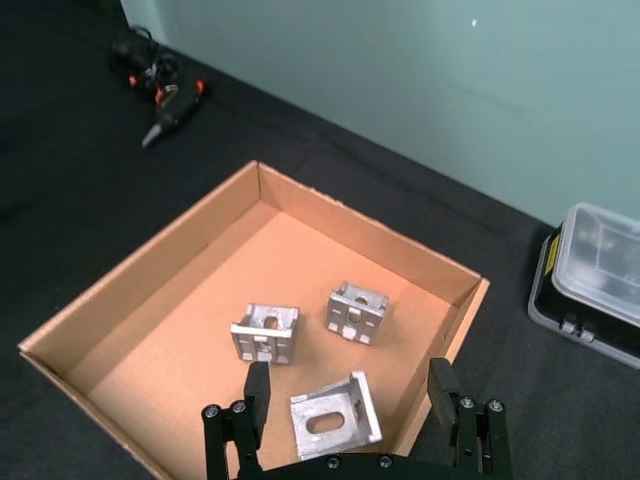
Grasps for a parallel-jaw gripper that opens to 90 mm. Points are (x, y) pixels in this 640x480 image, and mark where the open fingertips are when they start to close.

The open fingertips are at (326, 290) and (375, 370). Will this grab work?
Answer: Yes

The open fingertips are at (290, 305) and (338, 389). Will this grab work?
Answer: No

